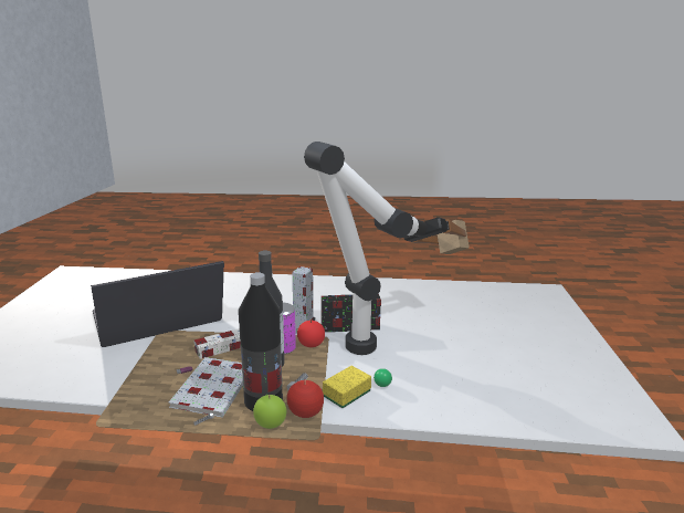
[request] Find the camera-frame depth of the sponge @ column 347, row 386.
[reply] Approximately 1184mm.
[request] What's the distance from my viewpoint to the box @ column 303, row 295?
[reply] Approximately 1416mm.
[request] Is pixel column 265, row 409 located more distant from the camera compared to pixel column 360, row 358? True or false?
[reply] False.
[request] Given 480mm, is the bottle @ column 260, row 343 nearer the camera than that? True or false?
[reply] False.
